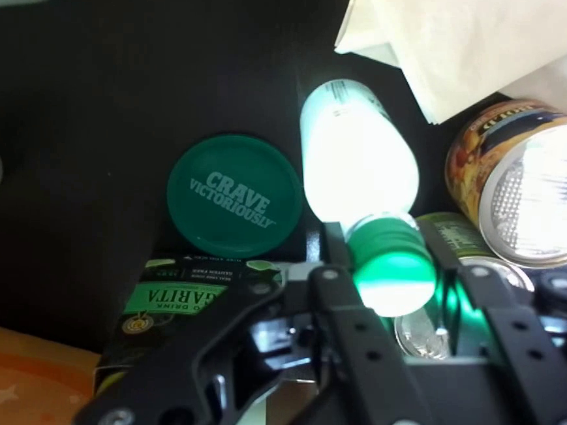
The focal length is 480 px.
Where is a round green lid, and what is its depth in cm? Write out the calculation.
Location: (233, 192)
Endpoints: (188, 150), (280, 243)
Size in pixels = √((280 − 188)² + (243 − 150)²) = 131 px
Physical size ≈ 8.7 cm
Distance = focal length × physical size ÷ size in pixels = 480 × 8.7 ÷ 131 = 31.9 cm
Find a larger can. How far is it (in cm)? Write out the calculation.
Location: (541, 173)
Endpoints: (508, 260), (566, 114)
Size in pixels = √((566 − 508)² + (260 − 114)²) = 157 px
Physical size ≈ 8.5 cm
Distance = focal length × physical size ÷ size in pixels = 480 × 8.5 ÷ 157 = 26.0 cm
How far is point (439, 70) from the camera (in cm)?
27.6
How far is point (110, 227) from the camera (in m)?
0.323
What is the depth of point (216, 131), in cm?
29.8
